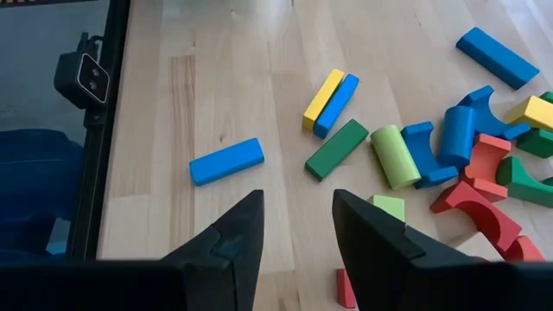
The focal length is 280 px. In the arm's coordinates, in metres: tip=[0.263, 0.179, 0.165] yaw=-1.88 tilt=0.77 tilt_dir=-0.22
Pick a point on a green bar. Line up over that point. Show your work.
Green bar: at (346, 139)
Going straight down, the gripper lands at: (301, 245)
Offset right in the picture ~ 0.051 m
Offset up in the picture ~ 0.104 m
Picture right, in the arm's axes = (cos(yaw), sin(yaw)) = (cos(-1.88), sin(-1.88)) = (-0.304, -0.953)
Picture up, in the arm's axes = (-sin(yaw), cos(yaw)) = (0.953, -0.304)
Move = offset right * picture right + offset up * picture up = 0.051 * (-0.304, -0.953) + 0.104 * (0.953, -0.304) = (0.084, -0.080) m
New position = tip + move = (0.263, 0.179) + (0.084, -0.080) = (0.347, 0.099) m
Distance to move = sqrt(0.084**2 + (-0.080)**2) = 0.116 m
Lined up before moving (within 0.02 m)? 0.116 >= 0.02, so no
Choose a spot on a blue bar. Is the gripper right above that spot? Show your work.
Blue bar: at (240, 155)
Going straight down, the gripper lands at: (301, 245)
Offset right in the picture ~ -0.059 m
Offset up in the picture ~ 0.086 m
Picture right, in the arm's axes = (cos(yaw), sin(yaw)) = (cos(-1.88), sin(-1.88)) = (-0.304, -0.953)
Picture up, in the arm's axes = (-sin(yaw), cos(yaw)) = (0.953, -0.304)
Move = offset right * picture right + offset up * picture up = -0.059 * (-0.304, -0.953) + 0.086 * (0.953, -0.304) = (0.100, 0.030) m
New position = tip + move = (0.263, 0.179) + (0.100, 0.030) = (0.363, 0.209) m
Distance to move = sqrt(0.100**2 + 0.030**2) = 0.104 m
Lined up (within 0.02 m)? 0.104 >= 0.02, so no
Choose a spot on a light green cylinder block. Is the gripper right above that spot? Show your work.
Light green cylinder block: at (389, 143)
Going straight down, the gripper lands at: (301, 245)
Offset right in the picture ~ 0.090 m
Offset up in the picture ~ 0.095 m
Picture right, in the arm's axes = (cos(yaw), sin(yaw)) = (cos(-1.88), sin(-1.88)) = (-0.304, -0.953)
Picture up, in the arm's axes = (-sin(yaw), cos(yaw)) = (0.953, -0.304)
Move = offset right * picture right + offset up * picture up = 0.090 * (-0.304, -0.953) + 0.095 * (0.953, -0.304) = (0.063, -0.115) m
New position = tip + move = (0.263, 0.179) + (0.063, -0.115) = (0.326, 0.064) m
Distance to move = sqrt(0.063**2 + (-0.115)**2) = 0.131 m
Lined up (within 0.02 m)? 0.131 >= 0.02, so no
